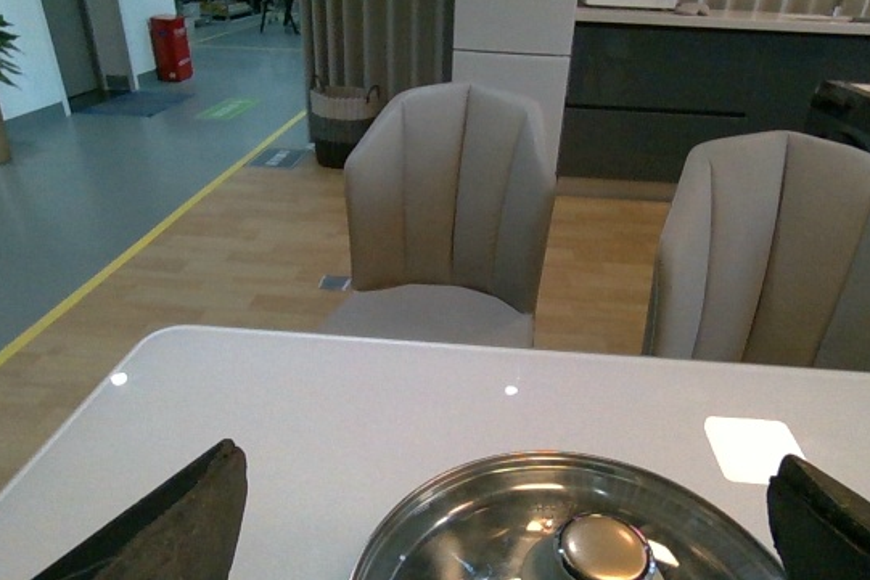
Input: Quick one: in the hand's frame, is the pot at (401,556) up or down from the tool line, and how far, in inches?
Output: You'd move 8.7 in down.
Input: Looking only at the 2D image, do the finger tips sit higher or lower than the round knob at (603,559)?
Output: The finger tips are higher in the 2D image.
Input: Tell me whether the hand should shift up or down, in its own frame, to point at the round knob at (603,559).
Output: Go down.
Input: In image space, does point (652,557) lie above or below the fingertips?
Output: Point (652,557) appears below the fingertips in the picture.
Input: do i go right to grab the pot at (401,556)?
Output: no
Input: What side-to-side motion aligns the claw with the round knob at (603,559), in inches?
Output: It's 2.5 in right.
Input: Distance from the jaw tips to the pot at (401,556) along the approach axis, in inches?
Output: 6.8 in.
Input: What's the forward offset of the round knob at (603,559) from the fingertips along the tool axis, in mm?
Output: Around 123 mm forward.
